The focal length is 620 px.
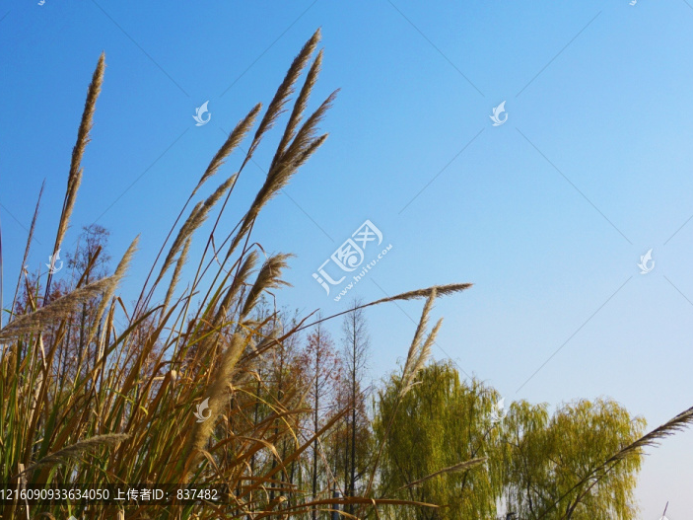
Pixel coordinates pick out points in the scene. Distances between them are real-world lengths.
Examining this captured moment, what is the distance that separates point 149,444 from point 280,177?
683mm

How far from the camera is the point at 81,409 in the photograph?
4.78ft

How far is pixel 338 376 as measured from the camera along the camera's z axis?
17.8 m

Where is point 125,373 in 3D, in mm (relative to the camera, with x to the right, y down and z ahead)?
(-609, 313, 1722)

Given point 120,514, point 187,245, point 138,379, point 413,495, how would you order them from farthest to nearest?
point 413,495 → point 187,245 → point 138,379 → point 120,514

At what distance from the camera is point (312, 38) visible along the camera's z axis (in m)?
1.65

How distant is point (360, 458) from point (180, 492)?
62.3 ft

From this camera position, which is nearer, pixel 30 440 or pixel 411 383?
pixel 30 440

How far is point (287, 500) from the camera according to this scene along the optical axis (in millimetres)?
1506

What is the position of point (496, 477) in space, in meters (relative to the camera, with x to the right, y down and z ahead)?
(4.36, 6.30, 18.04)

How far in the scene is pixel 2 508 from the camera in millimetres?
1261

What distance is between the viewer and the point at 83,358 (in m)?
1.55

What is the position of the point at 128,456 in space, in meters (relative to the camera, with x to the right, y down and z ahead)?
(-0.47, 0.42, 1.35)

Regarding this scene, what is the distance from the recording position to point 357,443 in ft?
65.9

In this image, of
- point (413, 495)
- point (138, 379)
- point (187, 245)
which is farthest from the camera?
point (413, 495)

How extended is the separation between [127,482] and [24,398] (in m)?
0.33

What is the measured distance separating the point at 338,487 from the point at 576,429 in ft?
63.1

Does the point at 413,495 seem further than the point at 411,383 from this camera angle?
Yes

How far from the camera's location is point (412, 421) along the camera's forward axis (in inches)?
722

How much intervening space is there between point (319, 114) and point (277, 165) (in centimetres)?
23

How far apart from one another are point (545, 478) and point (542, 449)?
0.83 meters

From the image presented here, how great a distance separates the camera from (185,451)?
101 centimetres

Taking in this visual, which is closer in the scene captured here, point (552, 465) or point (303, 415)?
point (303, 415)
